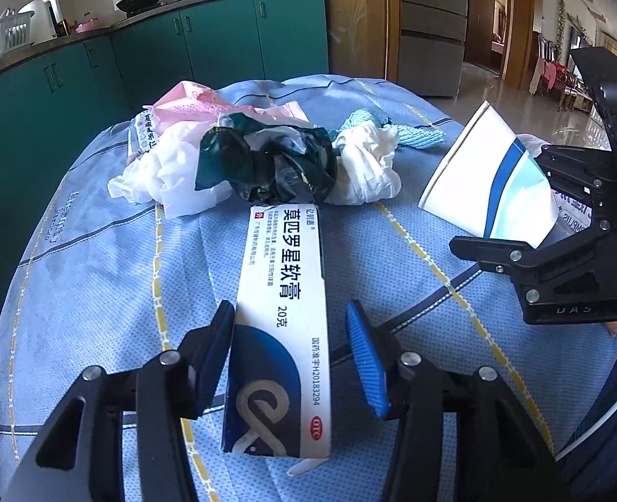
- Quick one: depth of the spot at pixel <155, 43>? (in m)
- approx. 0.973 m
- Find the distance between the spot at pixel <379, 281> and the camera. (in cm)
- approx. 14.7 cm
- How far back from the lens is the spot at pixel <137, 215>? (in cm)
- approx. 19.0 cm
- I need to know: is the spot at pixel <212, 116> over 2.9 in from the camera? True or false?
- true
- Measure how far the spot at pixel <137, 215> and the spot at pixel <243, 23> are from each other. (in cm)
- approx. 151.7 cm
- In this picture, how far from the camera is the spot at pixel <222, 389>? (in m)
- approx. 0.109 m
